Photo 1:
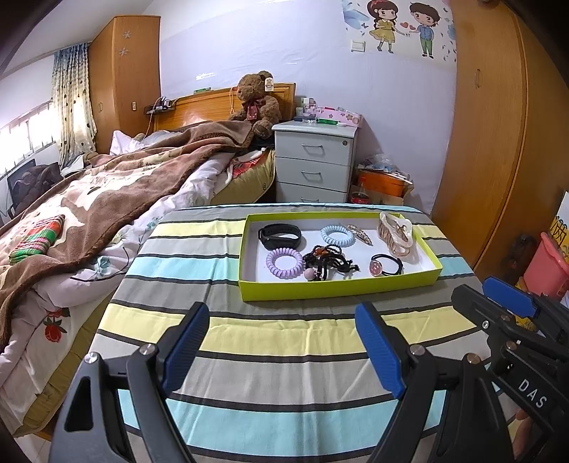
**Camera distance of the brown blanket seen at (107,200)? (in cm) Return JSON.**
{"value_cm": 57.3}

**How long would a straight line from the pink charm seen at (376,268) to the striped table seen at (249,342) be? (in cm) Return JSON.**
{"value_cm": 18.9}

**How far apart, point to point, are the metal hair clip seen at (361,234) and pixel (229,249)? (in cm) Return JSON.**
{"value_cm": 21.4}

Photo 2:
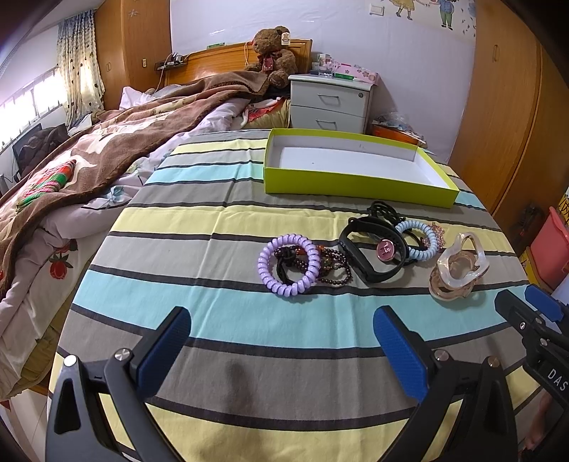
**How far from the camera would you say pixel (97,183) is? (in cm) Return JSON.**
{"value_cm": 39.5}

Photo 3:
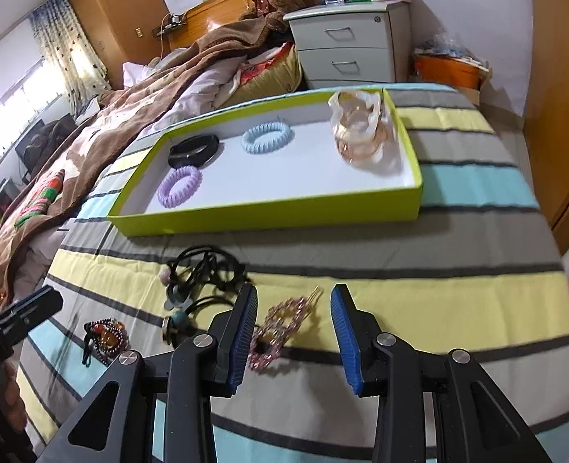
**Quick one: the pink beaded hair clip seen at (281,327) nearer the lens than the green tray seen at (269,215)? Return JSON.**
{"value": true}

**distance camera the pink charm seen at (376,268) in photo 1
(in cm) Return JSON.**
{"value_cm": 27.8}

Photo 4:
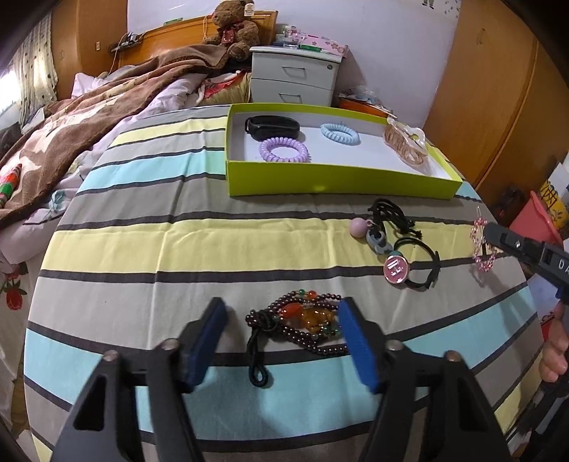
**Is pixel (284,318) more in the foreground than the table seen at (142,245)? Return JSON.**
{"value": true}

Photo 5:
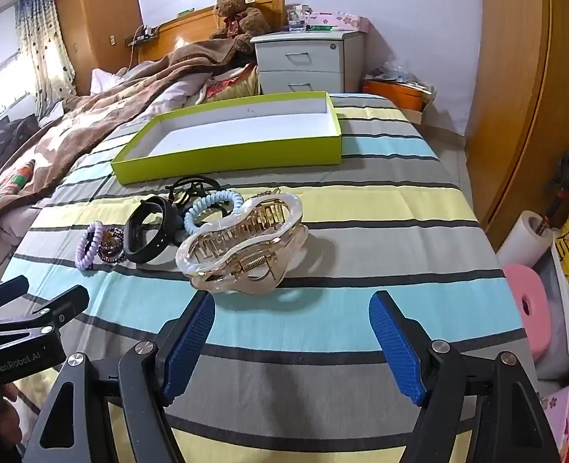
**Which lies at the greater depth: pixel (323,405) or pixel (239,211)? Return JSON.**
{"value": "pixel (239,211)"}

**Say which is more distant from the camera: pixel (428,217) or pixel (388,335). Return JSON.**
{"value": "pixel (428,217)"}

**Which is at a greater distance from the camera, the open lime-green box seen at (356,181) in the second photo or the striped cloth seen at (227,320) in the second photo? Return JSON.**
{"value": "open lime-green box"}

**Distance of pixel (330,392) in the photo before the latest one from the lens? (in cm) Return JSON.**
{"value_cm": 9.9}

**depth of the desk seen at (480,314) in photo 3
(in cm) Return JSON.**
{"value_cm": 10.7}

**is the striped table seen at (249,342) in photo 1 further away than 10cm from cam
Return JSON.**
{"value": true}

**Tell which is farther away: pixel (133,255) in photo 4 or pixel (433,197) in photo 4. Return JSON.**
{"value": "pixel (433,197) in photo 4"}

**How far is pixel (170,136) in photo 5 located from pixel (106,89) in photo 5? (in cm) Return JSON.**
{"value_cm": 171.5}

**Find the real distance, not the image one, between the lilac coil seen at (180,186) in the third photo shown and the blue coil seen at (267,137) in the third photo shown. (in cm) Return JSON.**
{"value_cm": 11.0}

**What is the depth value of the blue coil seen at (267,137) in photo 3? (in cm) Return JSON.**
{"value_cm": 26.8}

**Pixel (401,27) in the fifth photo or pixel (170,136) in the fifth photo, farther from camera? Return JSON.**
{"value": "pixel (401,27) in the fifth photo"}

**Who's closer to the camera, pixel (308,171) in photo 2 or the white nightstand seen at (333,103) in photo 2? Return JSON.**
{"value": "pixel (308,171) in photo 2"}

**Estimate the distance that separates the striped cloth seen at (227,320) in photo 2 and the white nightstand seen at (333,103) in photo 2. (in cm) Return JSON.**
{"value_cm": 107.1}

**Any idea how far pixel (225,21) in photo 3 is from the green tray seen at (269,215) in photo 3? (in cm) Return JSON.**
{"value_cm": 180.8}

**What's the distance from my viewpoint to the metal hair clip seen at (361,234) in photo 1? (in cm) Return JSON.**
{"value_cm": 34.4}

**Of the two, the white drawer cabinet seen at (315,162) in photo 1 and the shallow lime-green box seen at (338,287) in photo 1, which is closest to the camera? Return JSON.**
{"value": "shallow lime-green box"}

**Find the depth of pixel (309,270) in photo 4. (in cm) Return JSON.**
{"value_cm": 14.4}

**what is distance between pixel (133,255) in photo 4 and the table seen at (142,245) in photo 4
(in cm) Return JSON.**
{"value_cm": 1.0}

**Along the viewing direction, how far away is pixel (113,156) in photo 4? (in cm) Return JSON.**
{"value_cm": 21.0}

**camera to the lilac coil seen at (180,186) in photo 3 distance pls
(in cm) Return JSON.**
{"value_cm": 25.8}

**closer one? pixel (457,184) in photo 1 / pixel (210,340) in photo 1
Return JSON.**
{"value": "pixel (210,340) in photo 1"}

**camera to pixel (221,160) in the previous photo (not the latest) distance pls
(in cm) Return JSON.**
{"value_cm": 20.6}

